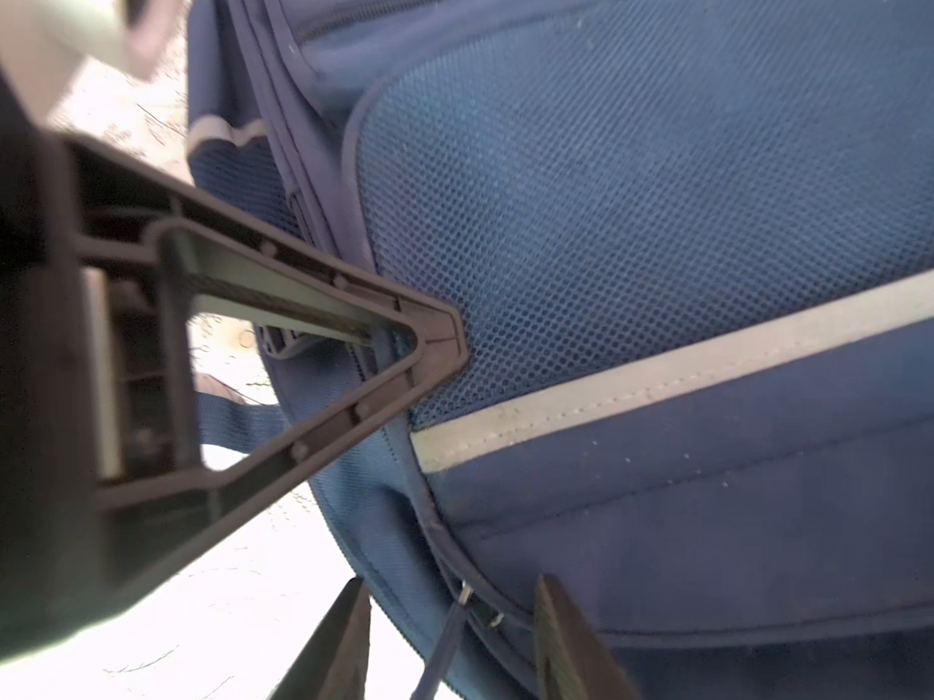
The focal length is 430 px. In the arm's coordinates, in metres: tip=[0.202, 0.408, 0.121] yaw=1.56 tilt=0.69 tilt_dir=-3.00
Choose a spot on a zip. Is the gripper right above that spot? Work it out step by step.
Zip: pixel (309, 28)
Where the gripper would land: (450, 594)
Error right in the picture ≈ -0.044 m
Error up in the picture ≈ 0.158 m
Picture right, in the arm's axes = (cos(yaw), sin(yaw)) = (cos(1.56), sin(1.56)) = (0.011, 1.000)
Picture up, in the arm's axes = (-sin(yaw), cos(yaw)) = (-1.000, 0.011)
Move = error right * picture right + error up * picture up = -0.044 * (0.011, 1.000) + 0.158 * (-1.000, 0.011) = (-0.158, -0.042) m
Target = tip + move = (0.202, 0.408) + (-0.158, -0.042) = (0.044, 0.366) m
Length of the move = sqrt((-0.158)^2 + (-0.042)^2) = 0.163 m
Lined up (within 0.02 m)? 0.163 >= 0.02, so no
